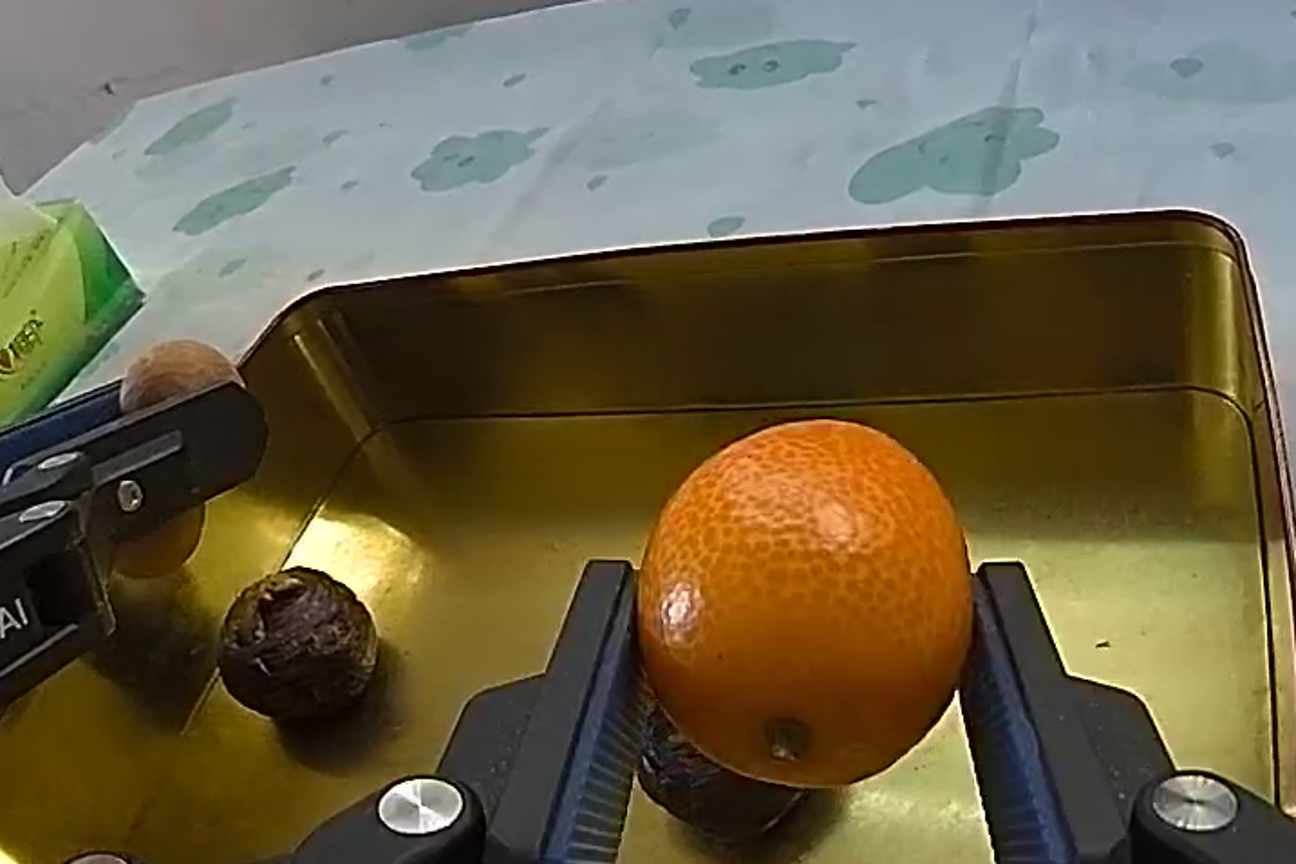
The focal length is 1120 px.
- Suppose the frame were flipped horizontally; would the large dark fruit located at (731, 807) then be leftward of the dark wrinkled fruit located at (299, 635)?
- Yes
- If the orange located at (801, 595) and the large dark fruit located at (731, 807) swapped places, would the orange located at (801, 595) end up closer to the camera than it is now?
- No
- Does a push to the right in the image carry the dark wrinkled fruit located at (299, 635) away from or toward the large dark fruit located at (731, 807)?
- Toward
